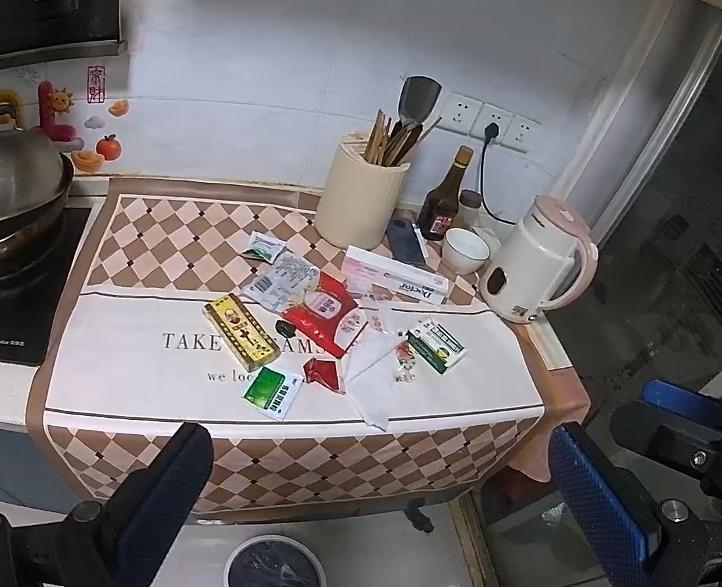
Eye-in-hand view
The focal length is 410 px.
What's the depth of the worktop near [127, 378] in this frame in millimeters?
497

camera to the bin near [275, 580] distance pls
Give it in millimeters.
801

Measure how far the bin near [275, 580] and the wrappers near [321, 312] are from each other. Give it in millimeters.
707

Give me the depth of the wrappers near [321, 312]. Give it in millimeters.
682

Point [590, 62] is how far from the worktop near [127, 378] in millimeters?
1108

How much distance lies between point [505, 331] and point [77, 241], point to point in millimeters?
870

